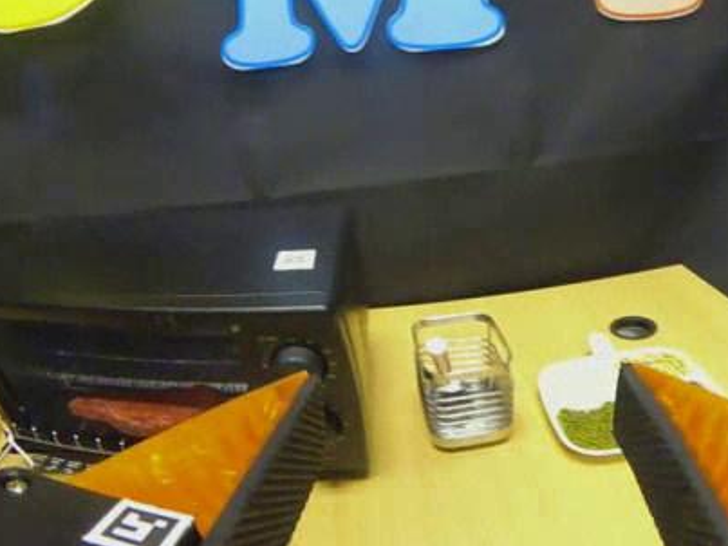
- How far does the camera sit from the food at (140, 416)? Use m.
- It's about 0.416 m away.
- If I drew a straight line from the oven at (161, 326) to point (555, 201), how long would it be? Use m.
- That's roughly 0.471 m.
- closer one? the oven at (161, 326) / point (718, 472)
- Point (718, 472) is closer to the camera.
- What's the depth to point (262, 169)? Use m.
- About 0.643 m from the camera.
- distance from point (349, 91) to the food at (140, 416)? Use m.
- About 0.430 m.
